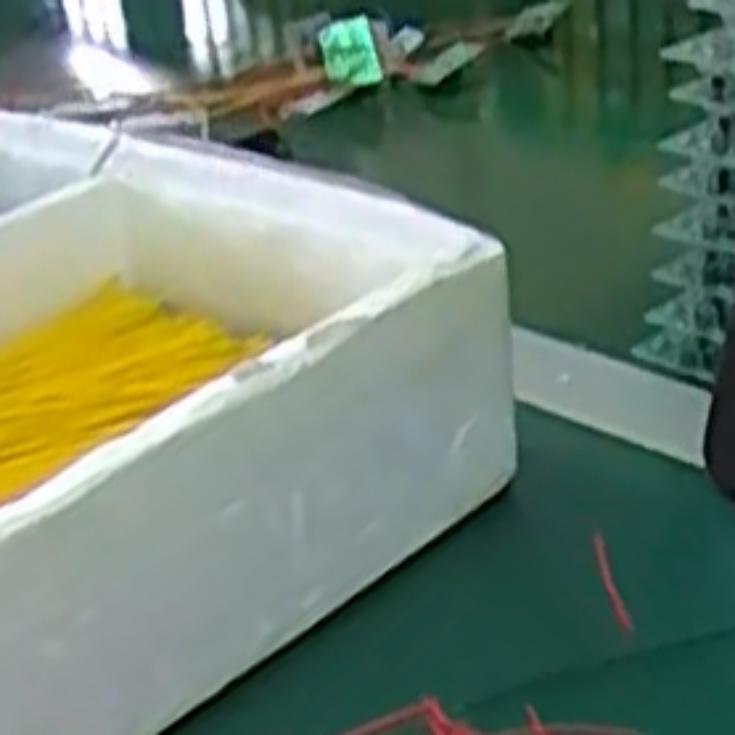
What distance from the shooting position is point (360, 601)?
1.554 ft

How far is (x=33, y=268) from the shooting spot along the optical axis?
555 millimetres

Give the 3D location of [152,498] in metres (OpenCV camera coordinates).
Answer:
(-0.049, 0.030, 0.396)

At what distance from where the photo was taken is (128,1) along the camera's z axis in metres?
1.531

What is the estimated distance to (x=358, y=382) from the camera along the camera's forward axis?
436 mm

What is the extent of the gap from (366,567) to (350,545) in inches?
0.51

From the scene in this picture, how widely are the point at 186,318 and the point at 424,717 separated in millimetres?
175

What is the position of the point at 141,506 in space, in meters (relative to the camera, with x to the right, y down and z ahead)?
(-0.051, 0.031, 0.395)

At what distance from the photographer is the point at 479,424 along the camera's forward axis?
0.489m

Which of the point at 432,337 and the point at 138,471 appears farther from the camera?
the point at 432,337

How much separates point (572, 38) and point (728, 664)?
78.0cm

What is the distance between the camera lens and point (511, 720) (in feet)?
1.373

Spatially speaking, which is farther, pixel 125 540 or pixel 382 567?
pixel 382 567

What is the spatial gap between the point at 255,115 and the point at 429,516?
0.404 m

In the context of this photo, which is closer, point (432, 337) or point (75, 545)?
point (75, 545)

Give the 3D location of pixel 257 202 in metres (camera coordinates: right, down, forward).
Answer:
(-0.033, -0.049, 0.536)

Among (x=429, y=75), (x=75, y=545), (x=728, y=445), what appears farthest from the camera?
(x=429, y=75)

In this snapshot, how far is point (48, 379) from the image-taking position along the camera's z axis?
1.667ft

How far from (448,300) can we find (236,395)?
7.2 cm

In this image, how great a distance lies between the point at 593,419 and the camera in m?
0.541

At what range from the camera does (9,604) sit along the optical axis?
374mm

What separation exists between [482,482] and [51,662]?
0.156 m

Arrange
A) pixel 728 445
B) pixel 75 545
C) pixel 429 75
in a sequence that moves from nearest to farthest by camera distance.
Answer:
pixel 75 545 → pixel 728 445 → pixel 429 75
